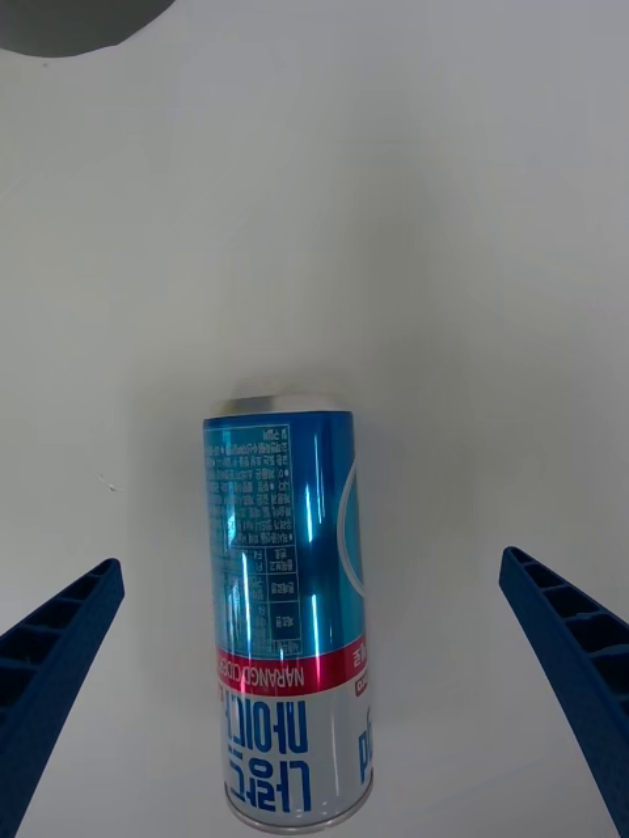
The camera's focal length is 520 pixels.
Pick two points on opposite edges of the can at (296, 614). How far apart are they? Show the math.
True span ≈ 4.9 cm
Edge pixels: (215, 619), (363, 610)
Span in pixels = sqrt((363 - 215)^2 + (619 - 610)^2) = 148 px
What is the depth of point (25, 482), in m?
0.229
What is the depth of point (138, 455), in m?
0.220
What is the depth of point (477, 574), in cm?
19.6
